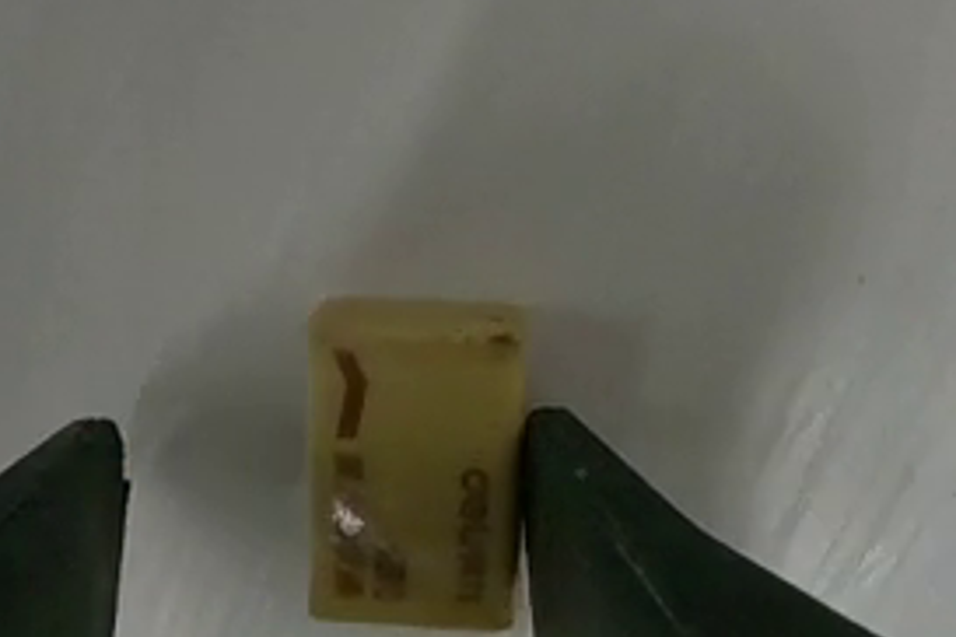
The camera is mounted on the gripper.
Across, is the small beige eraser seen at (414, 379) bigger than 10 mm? Yes
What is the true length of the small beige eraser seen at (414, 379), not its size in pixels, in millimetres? 34 mm
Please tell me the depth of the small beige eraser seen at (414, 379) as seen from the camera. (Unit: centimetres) 14.1 cm
